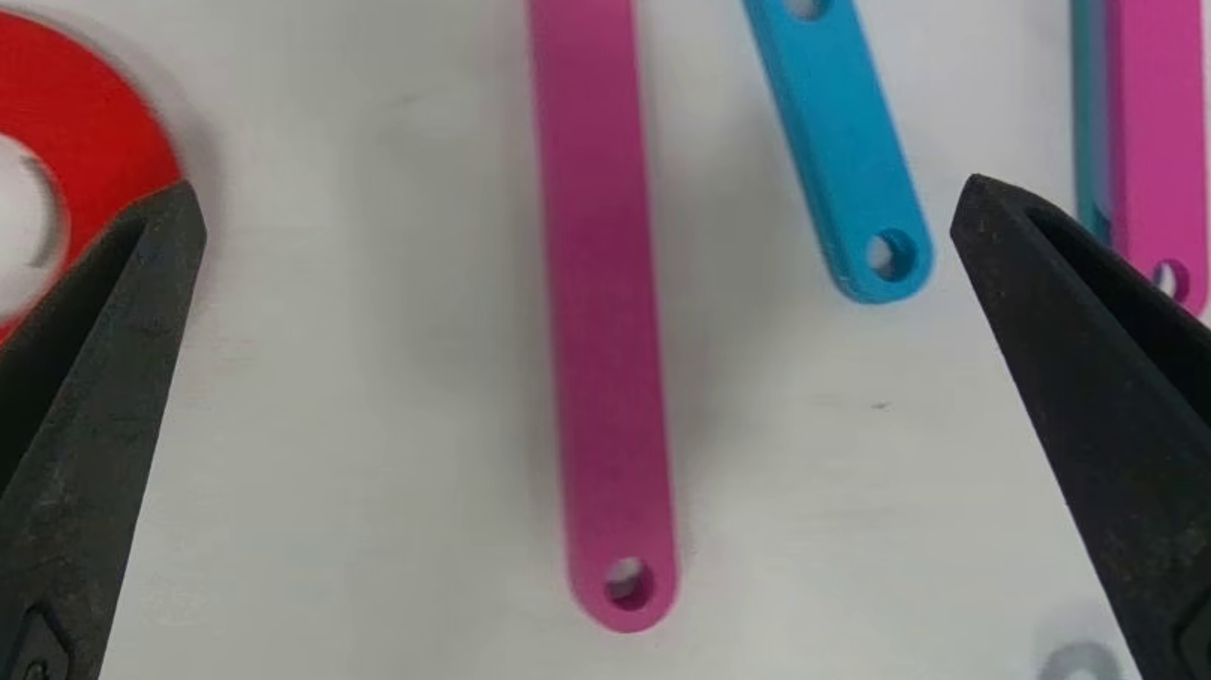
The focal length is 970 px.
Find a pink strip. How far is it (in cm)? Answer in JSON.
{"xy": [598, 258], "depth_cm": 16.6}
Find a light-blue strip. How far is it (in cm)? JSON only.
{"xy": [801, 2], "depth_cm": 18.1}
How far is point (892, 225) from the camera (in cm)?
17.8
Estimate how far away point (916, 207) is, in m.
0.18
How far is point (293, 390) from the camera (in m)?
0.16
